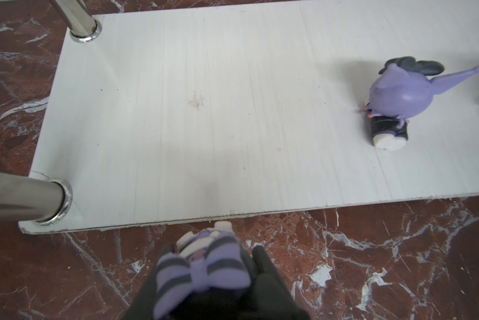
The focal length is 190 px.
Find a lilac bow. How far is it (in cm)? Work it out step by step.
Pixel: (219, 271)
Opposite edges: (156, 289), (241, 258)
Apparent span = √((241 − 156)² + (289 − 258)²) = 90 px
Real span ≈ 2.8 cm
Depth = focal length × real span / apparent span = 190 × 2.8 / 90 = 5.9 cm
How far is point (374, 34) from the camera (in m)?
0.189
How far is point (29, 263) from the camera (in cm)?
18.5
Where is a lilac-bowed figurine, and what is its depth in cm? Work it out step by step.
Pixel: (402, 92)
Opposite edges: (385, 63), (427, 106)
Apparent span = √((427 − 385)² + (106 − 63)²) = 60 px
Real span ≈ 4.0 cm
Depth = focal length × real span / apparent span = 190 × 4.0 / 60 = 12.7 cm
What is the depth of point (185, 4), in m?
0.301
